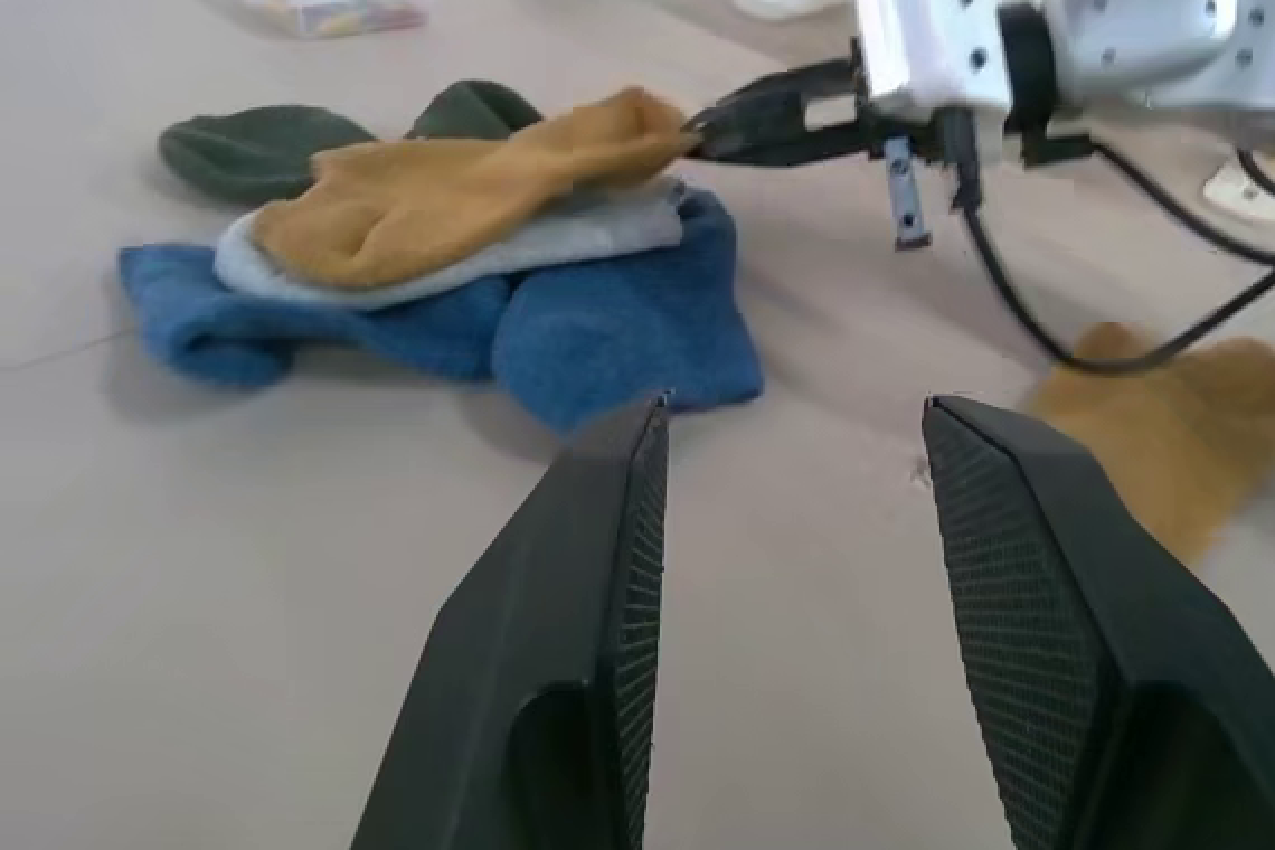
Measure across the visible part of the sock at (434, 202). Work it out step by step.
Real span ≈ 15.2 cm
Opposite edges: (256, 239), (685, 151)
Apparent span = √((685 - 256)² + (239 - 151)²) = 438 px
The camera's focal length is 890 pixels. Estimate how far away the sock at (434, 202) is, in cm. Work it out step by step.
Depth = focal length · real span / apparent span = 890 · 15.2 / 438 = 30.9 cm
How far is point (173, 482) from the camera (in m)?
0.235
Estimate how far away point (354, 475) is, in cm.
24.7
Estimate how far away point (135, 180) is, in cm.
35.1
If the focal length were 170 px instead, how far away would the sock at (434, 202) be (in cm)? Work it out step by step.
Depth = focal length · real span / apparent span = 170 · 15.2 / 438 = 5.9 cm
